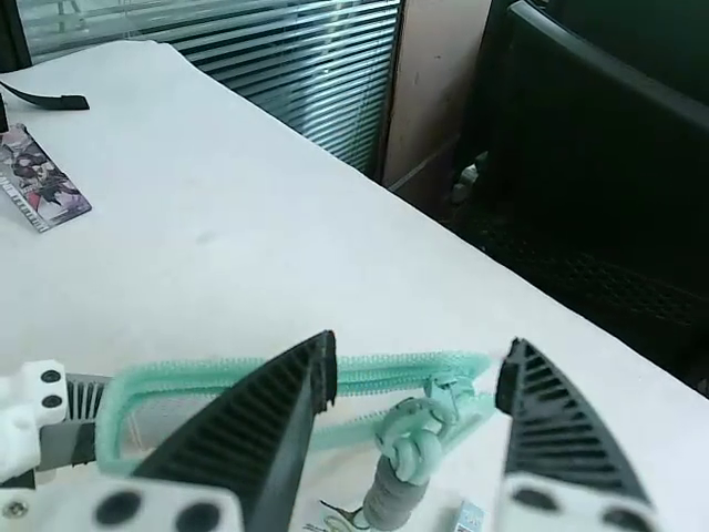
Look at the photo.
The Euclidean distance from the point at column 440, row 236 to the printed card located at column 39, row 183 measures 37.5 cm.
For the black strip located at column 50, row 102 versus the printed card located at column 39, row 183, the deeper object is the black strip.
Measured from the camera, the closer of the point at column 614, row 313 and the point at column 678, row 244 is the point at column 678, row 244.
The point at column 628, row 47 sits 55.8 cm from the camera.
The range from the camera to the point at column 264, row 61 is 84.8 cm.
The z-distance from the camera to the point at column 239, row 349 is 40.8 cm.
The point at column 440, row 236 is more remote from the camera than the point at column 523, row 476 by 46.9 cm.
